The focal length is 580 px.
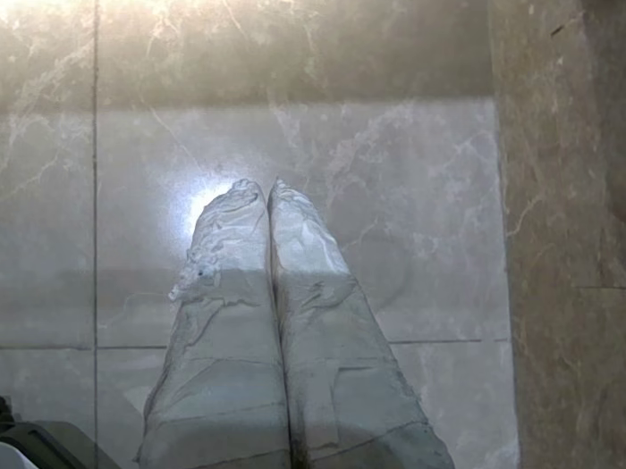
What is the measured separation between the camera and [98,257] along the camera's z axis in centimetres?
77.1

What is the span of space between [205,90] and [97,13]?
7.80 inches

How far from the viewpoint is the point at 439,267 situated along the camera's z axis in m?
0.84

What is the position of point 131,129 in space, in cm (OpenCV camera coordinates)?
(-26.1, -15.1, 79.4)

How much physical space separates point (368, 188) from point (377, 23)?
0.24 metres

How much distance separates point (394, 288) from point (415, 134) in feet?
0.72

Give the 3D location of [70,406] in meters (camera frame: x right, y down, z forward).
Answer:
(-0.334, 0.239, 0.747)

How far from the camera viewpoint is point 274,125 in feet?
2.70

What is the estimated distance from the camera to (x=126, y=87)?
799 millimetres

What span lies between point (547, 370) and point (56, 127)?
0.72 meters

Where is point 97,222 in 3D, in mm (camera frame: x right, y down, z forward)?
(-305, -17, 775)

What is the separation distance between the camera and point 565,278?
0.71 metres

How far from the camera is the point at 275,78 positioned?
0.83 meters

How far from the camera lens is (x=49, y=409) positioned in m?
0.74

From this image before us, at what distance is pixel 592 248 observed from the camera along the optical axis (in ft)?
2.17

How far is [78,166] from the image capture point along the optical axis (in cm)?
77.8

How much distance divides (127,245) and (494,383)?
541 millimetres

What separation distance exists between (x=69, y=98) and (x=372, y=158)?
1.454 feet
